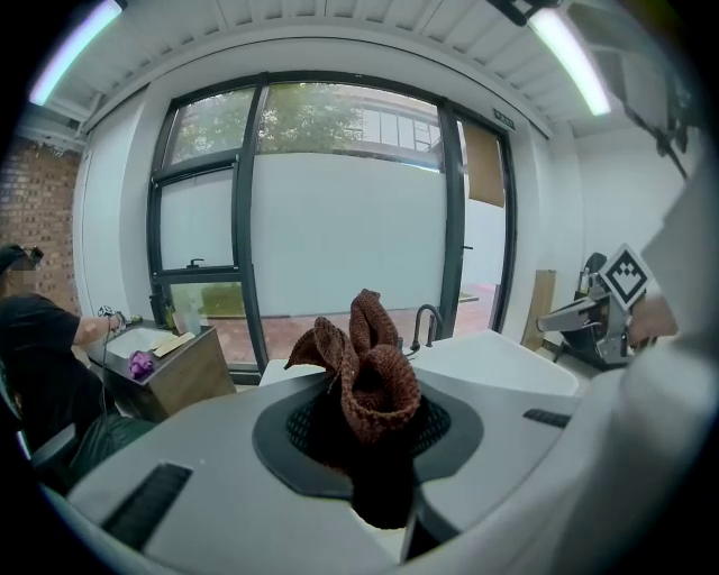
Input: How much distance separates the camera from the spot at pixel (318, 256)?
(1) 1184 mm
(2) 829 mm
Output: 1
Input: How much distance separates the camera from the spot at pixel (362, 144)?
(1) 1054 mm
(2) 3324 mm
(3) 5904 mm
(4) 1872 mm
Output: 1
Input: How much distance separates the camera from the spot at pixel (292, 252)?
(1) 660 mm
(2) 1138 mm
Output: 2
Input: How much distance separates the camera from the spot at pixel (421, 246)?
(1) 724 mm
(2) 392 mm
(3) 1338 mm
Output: 3
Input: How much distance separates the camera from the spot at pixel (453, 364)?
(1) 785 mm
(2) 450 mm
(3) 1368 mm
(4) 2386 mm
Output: 1
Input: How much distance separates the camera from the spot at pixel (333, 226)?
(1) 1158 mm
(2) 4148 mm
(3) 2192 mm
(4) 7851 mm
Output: 1
